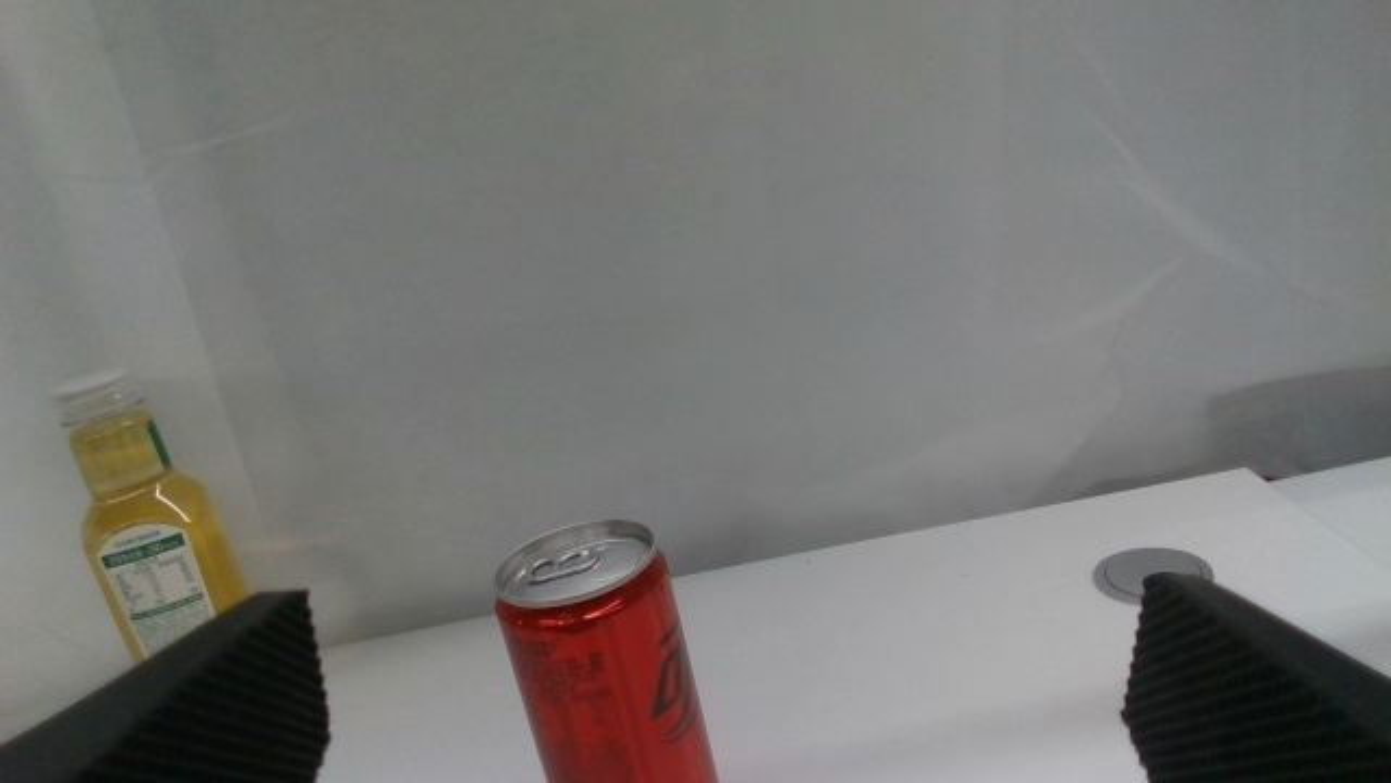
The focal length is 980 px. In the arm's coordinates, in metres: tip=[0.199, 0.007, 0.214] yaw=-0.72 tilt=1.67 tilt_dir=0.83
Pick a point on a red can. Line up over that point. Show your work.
Red can: pixel (587, 601)
Spot straight below the gripper: below the image
Offset right in the image ≈ -0.051 m
Offset up in the image ≈ 0.161 m
Image right, in the arm's axes = (cos(yaw), sin(yaw)) = (cos(-0.72), sin(-0.72)) = (0.752, -0.659)
Image up, in the arm's axes = (-sin(yaw), cos(yaw)) = (0.659, 0.752)
Move = offset right * image right + offset up * image up = -0.051 * (0.752, -0.659) + 0.161 * (0.659, 0.752) = (0.068, 0.155) m
Target = tip + move = (0.199, 0.007) + (0.068, 0.155) = (0.267, 0.162) m
Length of the move = sqrt(0.068^2 + 0.155^2) = 0.169 m
Already lined up (within 0.02 m)? 0.169 >= 0.02, so no
